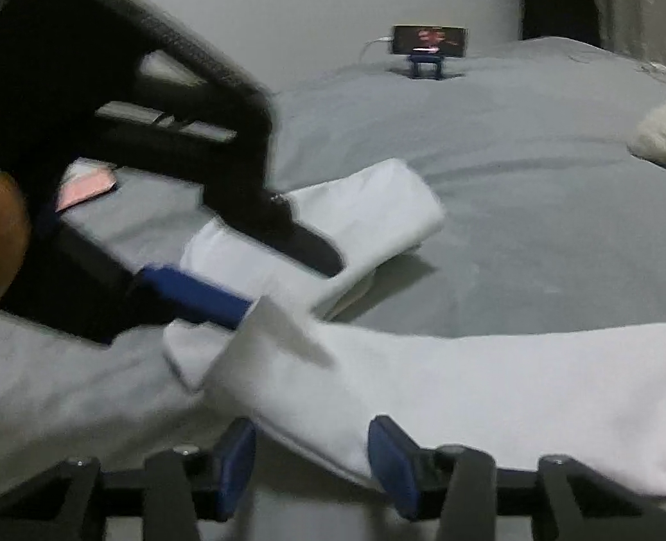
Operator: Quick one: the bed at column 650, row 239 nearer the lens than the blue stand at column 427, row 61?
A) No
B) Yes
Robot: B)
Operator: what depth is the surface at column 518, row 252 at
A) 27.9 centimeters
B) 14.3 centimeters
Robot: A)
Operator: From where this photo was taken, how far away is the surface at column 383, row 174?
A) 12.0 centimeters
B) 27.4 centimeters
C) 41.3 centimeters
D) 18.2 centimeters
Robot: B)
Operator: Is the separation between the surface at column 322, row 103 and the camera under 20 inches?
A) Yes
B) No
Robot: B)
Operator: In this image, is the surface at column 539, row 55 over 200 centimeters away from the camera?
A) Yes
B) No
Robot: B)
